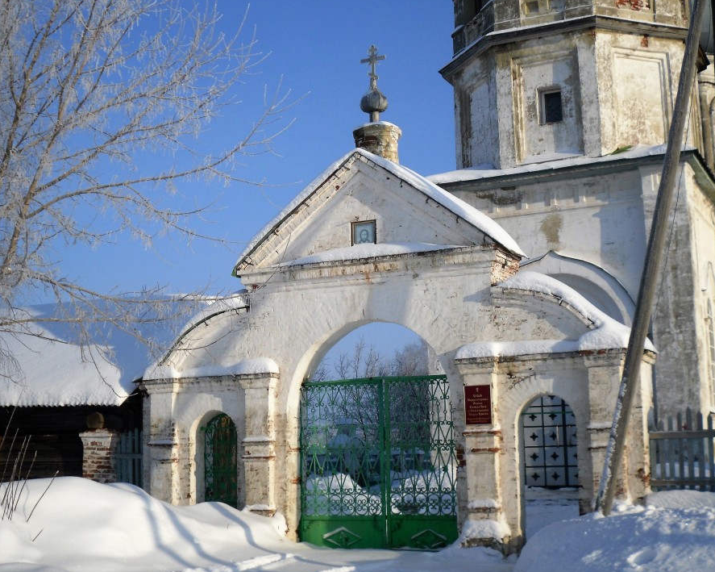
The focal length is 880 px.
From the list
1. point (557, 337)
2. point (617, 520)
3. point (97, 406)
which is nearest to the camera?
point (617, 520)

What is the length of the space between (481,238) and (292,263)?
2.67 meters

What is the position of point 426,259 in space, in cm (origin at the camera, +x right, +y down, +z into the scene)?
(89, -34, 1121)

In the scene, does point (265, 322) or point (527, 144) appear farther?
point (527, 144)

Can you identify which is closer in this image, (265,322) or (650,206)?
(265,322)

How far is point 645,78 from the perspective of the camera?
1608 cm

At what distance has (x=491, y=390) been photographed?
414 inches

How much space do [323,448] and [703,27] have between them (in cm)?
1408

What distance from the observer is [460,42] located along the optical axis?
17556 mm

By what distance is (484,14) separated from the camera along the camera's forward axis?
1683 centimetres

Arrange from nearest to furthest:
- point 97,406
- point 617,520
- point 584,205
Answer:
point 617,520 < point 97,406 < point 584,205

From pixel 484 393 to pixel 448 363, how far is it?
2.22 feet

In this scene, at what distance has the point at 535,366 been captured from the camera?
1049 cm

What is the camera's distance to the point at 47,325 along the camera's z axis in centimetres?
1502

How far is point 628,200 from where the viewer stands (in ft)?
50.0

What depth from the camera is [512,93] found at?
1639 cm

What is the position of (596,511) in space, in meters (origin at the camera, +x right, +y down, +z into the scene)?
(2.29, 2.17, 8.44)

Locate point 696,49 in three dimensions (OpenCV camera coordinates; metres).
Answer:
(3.49, -2.43, 9.07)

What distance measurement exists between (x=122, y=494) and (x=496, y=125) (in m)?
10.0

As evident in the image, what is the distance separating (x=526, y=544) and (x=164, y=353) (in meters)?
5.57

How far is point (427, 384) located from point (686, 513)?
4.54 meters

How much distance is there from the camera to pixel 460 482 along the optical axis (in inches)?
418
